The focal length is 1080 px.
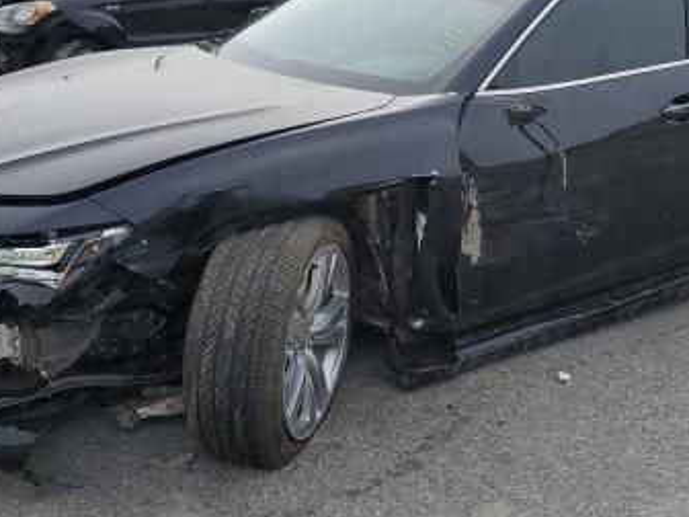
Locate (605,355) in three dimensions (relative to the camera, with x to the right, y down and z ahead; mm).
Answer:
(985, 366, 4043)

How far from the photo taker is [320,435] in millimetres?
3497

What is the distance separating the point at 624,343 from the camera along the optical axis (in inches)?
163

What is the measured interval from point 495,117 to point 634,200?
695mm

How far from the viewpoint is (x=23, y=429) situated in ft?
9.94

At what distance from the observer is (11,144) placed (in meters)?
3.26

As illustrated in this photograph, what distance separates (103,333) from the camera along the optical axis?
10.1ft

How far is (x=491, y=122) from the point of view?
11.7ft

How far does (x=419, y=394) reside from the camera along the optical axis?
12.4ft

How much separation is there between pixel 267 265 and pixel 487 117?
0.97 metres

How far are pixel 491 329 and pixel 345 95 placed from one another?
94cm

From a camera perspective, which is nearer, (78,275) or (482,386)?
(78,275)

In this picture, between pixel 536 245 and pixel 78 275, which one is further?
pixel 536 245

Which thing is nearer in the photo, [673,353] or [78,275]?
[78,275]

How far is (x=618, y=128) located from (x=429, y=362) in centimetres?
109

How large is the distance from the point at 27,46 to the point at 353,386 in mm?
6455

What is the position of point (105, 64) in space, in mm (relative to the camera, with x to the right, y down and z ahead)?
(-952, -776, 4345)

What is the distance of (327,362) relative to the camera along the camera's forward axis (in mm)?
3447

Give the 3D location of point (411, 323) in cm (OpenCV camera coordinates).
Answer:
(22, 21, 353)

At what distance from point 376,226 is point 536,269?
25.1 inches

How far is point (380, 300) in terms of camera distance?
3.54m
